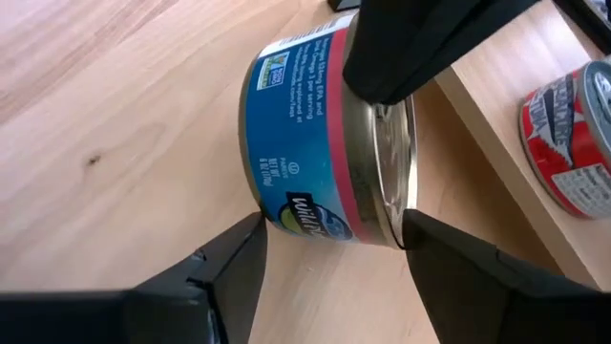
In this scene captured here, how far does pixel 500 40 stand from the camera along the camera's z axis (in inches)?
8.03

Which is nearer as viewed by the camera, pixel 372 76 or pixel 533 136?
pixel 372 76

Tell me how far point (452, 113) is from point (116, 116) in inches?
8.54

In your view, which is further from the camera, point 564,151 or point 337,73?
point 564,151

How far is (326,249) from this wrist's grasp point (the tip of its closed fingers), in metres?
0.04

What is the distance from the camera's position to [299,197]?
9.5 centimetres

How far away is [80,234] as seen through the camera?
110 millimetres

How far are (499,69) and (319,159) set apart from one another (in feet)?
0.55

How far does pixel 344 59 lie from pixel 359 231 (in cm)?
5.1

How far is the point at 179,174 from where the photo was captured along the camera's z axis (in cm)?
13.2

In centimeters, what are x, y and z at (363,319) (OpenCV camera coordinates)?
(2.9, 7.0, 14.6)

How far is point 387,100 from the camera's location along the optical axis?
0.256 feet

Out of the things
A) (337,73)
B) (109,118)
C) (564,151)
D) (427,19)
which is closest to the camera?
(427,19)

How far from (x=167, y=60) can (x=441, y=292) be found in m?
0.15

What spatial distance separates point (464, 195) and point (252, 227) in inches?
6.71

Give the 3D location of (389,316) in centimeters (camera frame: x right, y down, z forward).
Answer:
(4.3, 7.2, 15.3)

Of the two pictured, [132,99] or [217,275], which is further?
[132,99]

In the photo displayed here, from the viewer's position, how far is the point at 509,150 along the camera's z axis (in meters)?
0.17

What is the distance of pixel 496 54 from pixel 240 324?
0.708ft

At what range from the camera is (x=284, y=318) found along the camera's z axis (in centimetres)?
13.1

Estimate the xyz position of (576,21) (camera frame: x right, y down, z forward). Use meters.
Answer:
(0.360, -0.198, 0.404)

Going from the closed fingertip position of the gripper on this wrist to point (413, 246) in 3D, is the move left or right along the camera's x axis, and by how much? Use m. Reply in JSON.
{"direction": "right", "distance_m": 0.024}

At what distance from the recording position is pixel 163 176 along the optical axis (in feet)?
0.42

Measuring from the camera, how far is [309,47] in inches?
3.60

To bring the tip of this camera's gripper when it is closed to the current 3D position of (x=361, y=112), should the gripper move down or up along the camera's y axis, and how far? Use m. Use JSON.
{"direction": "up", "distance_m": 0.034}

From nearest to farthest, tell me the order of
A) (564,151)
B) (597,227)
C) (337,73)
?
1. (337,73)
2. (564,151)
3. (597,227)

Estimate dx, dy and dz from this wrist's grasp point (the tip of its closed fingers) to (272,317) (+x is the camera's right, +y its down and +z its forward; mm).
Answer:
(-23, 42, 20)
